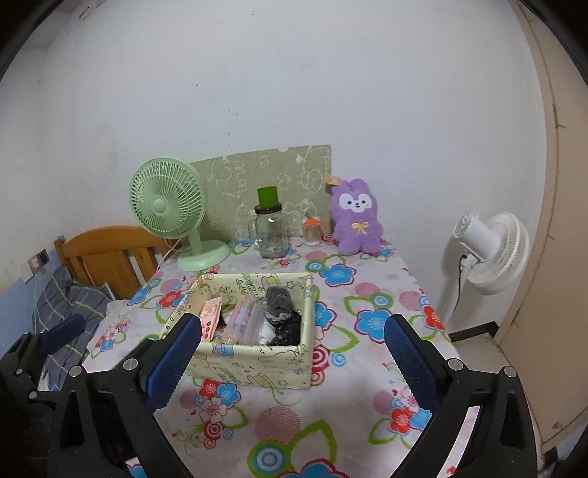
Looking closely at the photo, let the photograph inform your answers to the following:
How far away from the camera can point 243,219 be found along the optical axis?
0.724 metres

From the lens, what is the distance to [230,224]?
0.733 m

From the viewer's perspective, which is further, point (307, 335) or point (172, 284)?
point (172, 284)

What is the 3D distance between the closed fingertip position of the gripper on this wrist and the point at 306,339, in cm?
12.5

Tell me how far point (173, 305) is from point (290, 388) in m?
0.342

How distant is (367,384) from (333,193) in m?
0.509

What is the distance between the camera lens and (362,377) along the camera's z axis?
275mm

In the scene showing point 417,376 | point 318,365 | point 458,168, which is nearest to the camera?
point 417,376

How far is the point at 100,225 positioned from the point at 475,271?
1487mm

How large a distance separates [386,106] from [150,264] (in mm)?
1016

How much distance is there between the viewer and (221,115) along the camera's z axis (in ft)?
1.867

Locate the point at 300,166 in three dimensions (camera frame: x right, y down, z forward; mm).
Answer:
(23, -253, 640)

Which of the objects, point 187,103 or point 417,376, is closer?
point 417,376

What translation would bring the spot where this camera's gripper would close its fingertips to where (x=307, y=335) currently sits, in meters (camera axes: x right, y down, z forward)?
(0.016, 0.057, 0.115)

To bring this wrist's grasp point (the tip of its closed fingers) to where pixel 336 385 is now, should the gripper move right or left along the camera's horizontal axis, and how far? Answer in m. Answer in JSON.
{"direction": "right", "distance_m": 0.060}

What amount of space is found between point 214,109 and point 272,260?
1.625ft

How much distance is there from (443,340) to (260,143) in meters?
0.664

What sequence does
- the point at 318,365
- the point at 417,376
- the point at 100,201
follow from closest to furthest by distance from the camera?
the point at 417,376
the point at 318,365
the point at 100,201

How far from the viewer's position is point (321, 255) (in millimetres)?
605

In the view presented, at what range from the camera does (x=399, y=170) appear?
61.9 cm

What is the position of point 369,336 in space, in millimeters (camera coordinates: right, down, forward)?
(127, 140, 341)

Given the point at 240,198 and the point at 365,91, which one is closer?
the point at 365,91

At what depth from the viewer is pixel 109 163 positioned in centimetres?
62.2

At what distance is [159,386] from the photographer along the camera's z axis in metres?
0.062

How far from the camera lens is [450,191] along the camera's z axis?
0.627 meters

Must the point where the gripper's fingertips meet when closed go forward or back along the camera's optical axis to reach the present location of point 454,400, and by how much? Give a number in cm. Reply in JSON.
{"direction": "back", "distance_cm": 8.4}

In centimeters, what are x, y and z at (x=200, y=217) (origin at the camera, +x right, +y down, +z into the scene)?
(-22.7, -8.6, 52.5)
